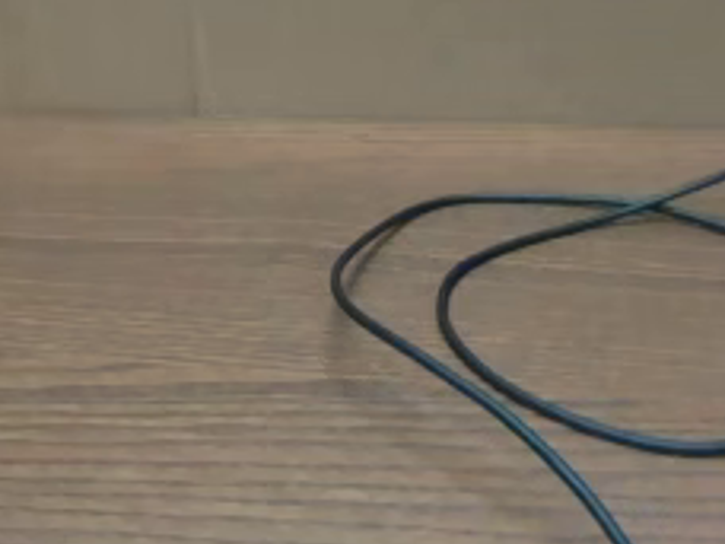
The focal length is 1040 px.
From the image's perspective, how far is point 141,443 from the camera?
15.04 inches

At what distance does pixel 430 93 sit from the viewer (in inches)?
24.42

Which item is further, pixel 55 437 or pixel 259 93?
pixel 259 93

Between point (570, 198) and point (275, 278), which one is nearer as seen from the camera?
point (275, 278)

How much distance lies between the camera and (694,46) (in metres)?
0.591

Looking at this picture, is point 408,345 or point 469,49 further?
point 469,49

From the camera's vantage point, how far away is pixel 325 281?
0.475 meters

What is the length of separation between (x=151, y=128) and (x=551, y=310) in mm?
292

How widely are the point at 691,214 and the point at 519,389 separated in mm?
166

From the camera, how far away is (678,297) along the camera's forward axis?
463mm

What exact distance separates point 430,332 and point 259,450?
0.322 feet

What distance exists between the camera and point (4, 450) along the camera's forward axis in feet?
1.240

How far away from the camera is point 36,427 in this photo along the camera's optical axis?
0.390 metres

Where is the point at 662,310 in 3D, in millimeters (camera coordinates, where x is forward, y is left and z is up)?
(454, -125, -15)

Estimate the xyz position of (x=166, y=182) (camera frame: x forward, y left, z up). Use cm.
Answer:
(56.1, 10.9, 4.9)

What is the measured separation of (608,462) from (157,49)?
383mm

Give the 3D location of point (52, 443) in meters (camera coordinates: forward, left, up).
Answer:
(0.382, 0.115, -0.063)

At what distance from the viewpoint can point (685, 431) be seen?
0.389 metres

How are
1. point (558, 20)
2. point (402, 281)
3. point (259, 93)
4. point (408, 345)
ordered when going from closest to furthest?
point (408, 345), point (402, 281), point (558, 20), point (259, 93)

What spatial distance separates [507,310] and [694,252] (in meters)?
0.103

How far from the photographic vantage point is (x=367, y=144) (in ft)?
1.961

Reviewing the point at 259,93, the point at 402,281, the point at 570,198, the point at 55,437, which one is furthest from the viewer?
the point at 259,93

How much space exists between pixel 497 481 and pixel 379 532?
47 mm
